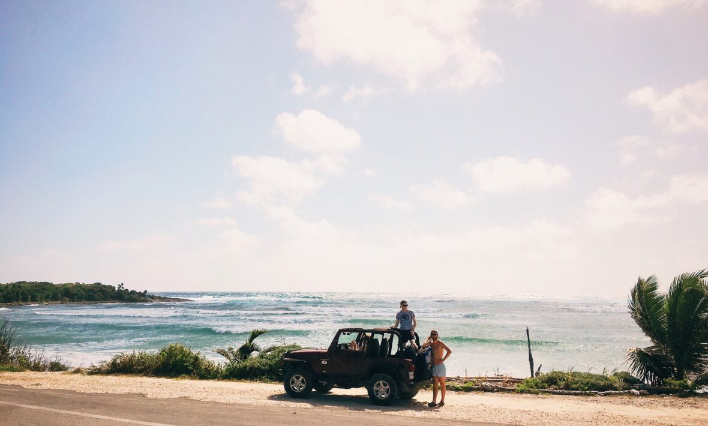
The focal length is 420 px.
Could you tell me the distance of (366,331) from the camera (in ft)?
37.4

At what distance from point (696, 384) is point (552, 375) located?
12.5ft

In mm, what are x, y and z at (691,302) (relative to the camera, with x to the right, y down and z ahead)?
(10837, 2880, 13367)

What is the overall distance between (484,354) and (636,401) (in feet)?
62.1

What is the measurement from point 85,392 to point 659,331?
59.4 ft

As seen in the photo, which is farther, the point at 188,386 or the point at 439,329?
the point at 439,329

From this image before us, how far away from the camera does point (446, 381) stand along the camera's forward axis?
14344 mm

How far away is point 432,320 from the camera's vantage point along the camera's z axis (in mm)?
54031

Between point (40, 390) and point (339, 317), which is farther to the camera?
point (339, 317)

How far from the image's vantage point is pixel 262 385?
46.5 ft

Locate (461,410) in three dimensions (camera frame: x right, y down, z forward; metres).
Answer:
(2.64, 4.88, 10.27)

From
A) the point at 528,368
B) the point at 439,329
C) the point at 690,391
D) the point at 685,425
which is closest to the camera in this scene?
the point at 685,425

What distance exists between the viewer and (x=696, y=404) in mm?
10891

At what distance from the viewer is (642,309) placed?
14.4 metres

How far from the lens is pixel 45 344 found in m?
32.3

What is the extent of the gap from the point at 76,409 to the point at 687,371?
17.3 meters

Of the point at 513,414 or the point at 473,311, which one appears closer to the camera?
the point at 513,414

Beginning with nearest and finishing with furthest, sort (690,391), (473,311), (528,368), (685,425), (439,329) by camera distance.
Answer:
(685,425) < (690,391) < (528,368) < (439,329) < (473,311)

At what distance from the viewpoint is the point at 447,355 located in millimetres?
11008

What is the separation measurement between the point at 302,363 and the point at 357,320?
4171 cm

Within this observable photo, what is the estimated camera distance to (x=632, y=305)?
14797 millimetres

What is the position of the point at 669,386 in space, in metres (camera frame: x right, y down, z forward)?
(9.38, 5.17, 12.38)

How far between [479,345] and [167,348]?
986 inches
